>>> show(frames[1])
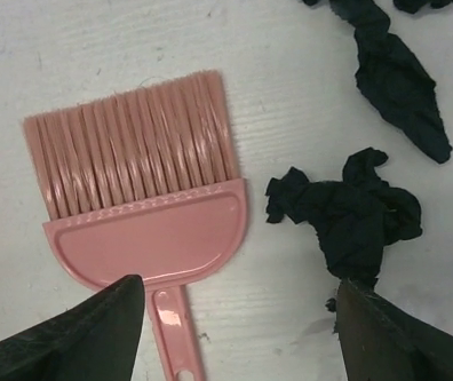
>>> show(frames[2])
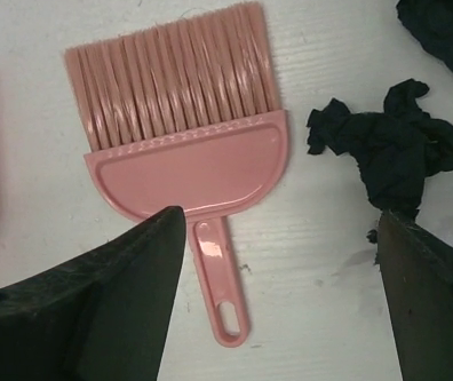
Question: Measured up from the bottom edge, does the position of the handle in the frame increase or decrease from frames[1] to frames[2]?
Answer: increase

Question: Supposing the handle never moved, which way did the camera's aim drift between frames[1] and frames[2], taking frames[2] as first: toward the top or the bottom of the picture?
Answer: the top

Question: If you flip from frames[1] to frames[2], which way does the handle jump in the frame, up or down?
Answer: up

